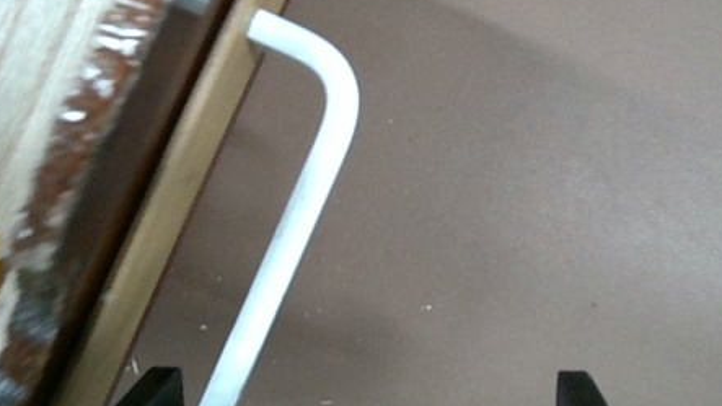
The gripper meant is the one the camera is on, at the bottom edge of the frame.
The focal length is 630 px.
From the wrist camera view, how far is the white handle at 284,255 from the fingertips in inches? Roughly is fine.
approximately 2 inches
